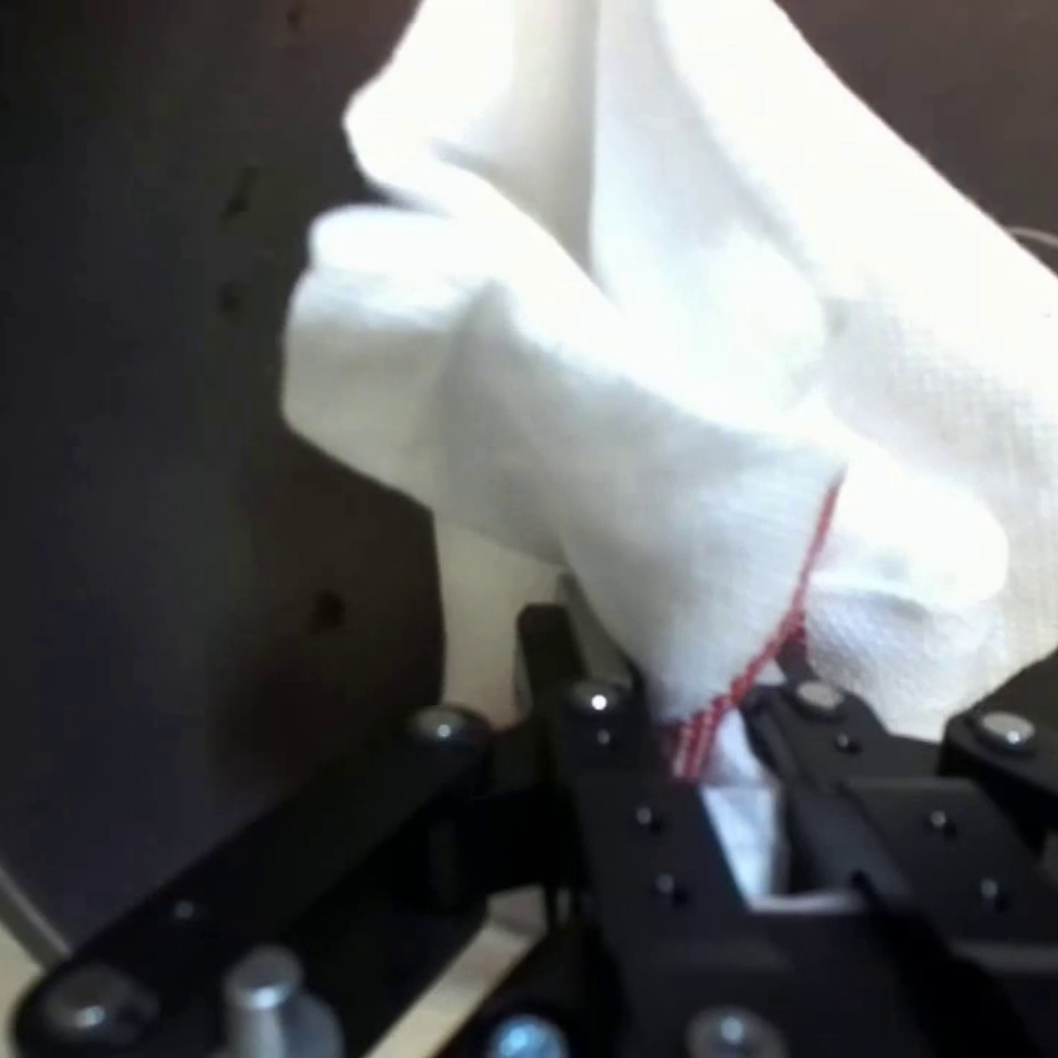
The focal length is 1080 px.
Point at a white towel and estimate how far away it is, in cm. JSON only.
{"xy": [678, 335], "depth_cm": 13.6}
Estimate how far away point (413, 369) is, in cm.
14.3
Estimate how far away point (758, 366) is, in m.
0.134
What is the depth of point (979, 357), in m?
0.134
